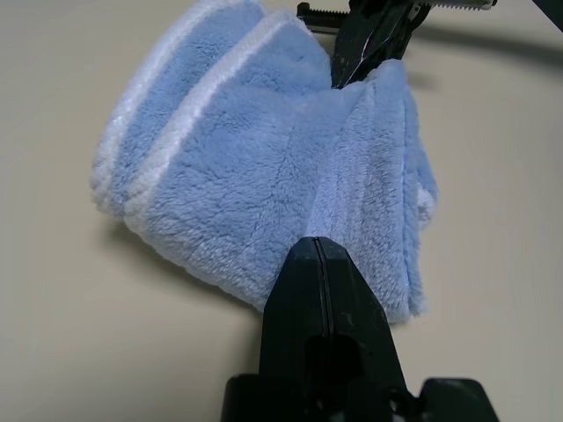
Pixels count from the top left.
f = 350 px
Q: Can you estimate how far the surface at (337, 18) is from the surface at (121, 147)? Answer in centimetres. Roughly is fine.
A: 22
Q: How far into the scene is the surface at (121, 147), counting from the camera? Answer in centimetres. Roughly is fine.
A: 10
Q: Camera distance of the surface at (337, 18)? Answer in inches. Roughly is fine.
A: 10
